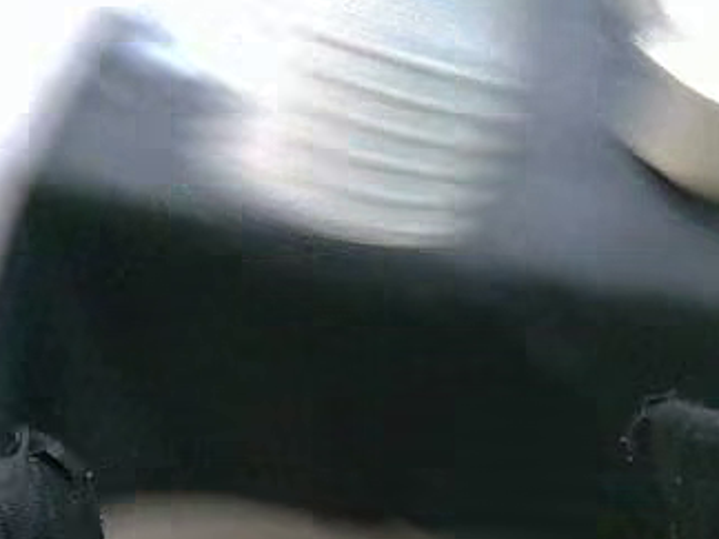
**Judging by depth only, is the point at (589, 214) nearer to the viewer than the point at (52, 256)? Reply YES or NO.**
NO.

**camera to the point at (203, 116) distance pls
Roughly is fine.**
Around 31 cm.

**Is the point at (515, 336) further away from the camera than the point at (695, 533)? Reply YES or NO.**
YES.

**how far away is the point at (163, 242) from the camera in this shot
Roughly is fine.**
Around 26 cm.

